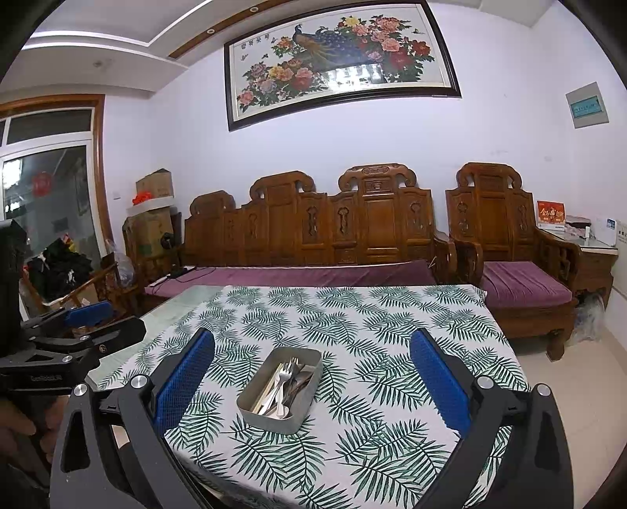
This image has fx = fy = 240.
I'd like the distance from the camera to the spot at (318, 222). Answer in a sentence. Relative to the camera, the spot at (318, 222) sits at a depth of 166.7 cm.
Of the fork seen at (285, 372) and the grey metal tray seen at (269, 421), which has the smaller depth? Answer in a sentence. Comparing how far the fork seen at (285, 372) and the grey metal tray seen at (269, 421) are from the camera, the nearer is the grey metal tray.
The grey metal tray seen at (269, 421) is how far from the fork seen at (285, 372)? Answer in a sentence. Going straight from the fork seen at (285, 372) to the grey metal tray seen at (269, 421) covers 16.3 cm.
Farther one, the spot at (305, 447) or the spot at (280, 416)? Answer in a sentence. Looking at the spot at (305, 447) and the spot at (280, 416), the one further back is the spot at (280, 416).
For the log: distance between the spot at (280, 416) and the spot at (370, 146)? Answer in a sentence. Between the spot at (280, 416) and the spot at (370, 146), the distance is 159.5 cm.
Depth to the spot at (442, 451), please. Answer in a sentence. From the viewpoint of this photo, the spot at (442, 451) is 26.6 cm away.
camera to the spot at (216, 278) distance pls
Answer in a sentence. The spot at (216, 278) lies at roughly 166.6 cm from the camera.
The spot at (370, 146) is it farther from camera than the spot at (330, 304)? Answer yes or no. Yes.
